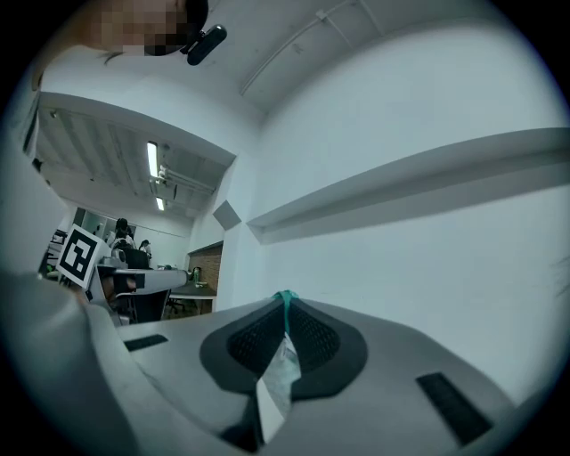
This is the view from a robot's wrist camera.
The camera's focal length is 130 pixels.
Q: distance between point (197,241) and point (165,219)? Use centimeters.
roughly 315.9 cm
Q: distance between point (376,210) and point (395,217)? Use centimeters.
roughly 8.8 cm
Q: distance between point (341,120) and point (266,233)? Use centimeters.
roughly 89.7 cm
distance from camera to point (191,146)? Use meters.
roughly 1.010 m
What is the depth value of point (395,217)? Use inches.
roughly 17.6 in
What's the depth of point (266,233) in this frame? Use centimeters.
roughly 105.8 cm
